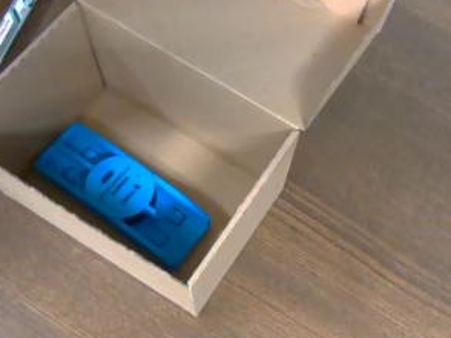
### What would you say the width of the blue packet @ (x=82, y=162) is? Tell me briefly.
The real-world width of the blue packet @ (x=82, y=162) is close to 53 mm.

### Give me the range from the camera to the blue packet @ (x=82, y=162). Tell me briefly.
The blue packet @ (x=82, y=162) is at a depth of 402 mm.

